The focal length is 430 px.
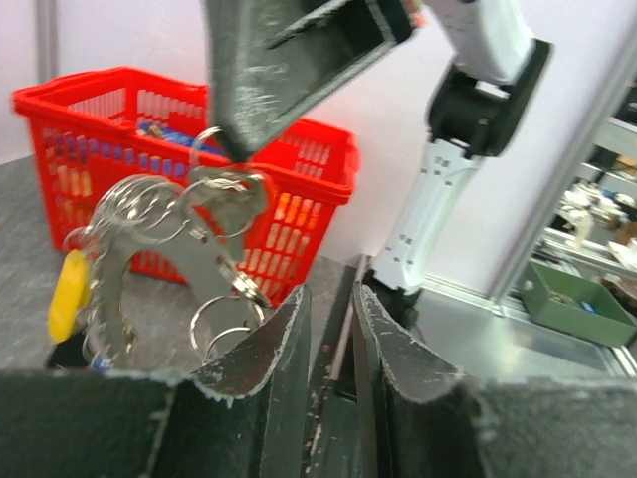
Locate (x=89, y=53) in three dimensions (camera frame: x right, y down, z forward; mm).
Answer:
(-455, -369, 868)

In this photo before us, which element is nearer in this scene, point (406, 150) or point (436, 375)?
point (436, 375)

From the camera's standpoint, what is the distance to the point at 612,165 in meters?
0.876

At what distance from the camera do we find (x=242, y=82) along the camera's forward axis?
12.6cm

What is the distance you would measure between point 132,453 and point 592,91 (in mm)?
871

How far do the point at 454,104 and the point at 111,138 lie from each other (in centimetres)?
41.7

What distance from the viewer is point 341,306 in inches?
29.80

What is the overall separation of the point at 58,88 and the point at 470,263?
78.1cm

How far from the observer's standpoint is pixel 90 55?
870mm

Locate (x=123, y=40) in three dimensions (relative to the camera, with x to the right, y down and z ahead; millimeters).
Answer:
(-376, -385, 844)

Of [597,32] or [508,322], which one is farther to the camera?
[508,322]

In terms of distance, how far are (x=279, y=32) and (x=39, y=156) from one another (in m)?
0.576

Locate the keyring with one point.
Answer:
(206, 249)

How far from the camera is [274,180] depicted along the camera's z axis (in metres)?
0.556

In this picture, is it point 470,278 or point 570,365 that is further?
point 470,278

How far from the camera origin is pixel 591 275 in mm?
1230

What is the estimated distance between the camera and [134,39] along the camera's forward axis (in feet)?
2.750

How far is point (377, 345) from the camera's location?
92 millimetres
